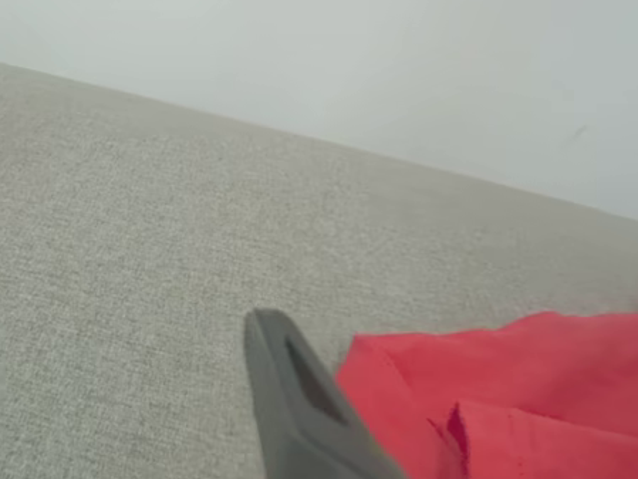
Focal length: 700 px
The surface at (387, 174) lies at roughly 0.44 m from the camera.
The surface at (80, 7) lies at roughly 0.59 m from the camera.
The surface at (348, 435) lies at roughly 0.09 m from the camera.
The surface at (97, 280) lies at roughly 0.26 m from the camera.
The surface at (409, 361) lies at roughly 0.26 m from the camera.
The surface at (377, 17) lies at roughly 0.61 m from the camera.
